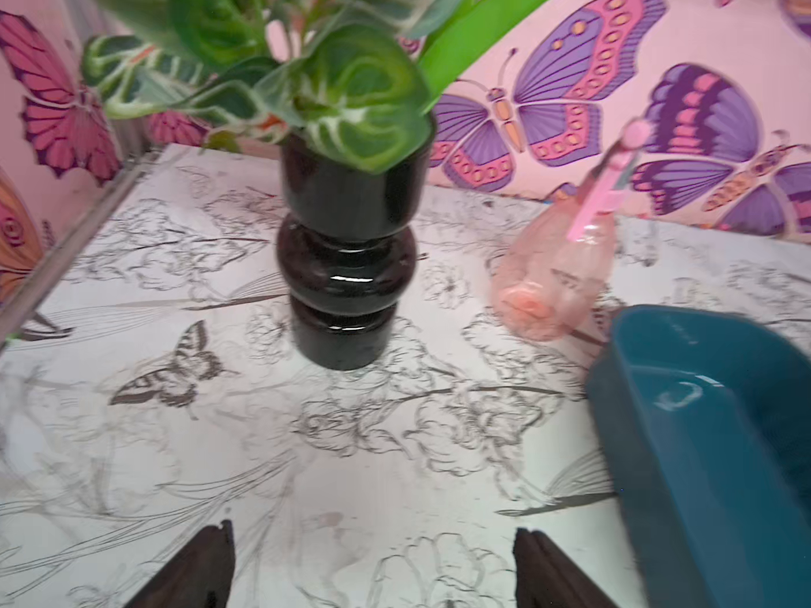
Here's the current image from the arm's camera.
* **the pink spray bottle @ x=556, y=266 L/R:** Right.
* **depth reading for the pink spray bottle @ x=556, y=266:** 0.31 metres.
* **the black vase @ x=344, y=237 camera depth:** 0.23 metres.
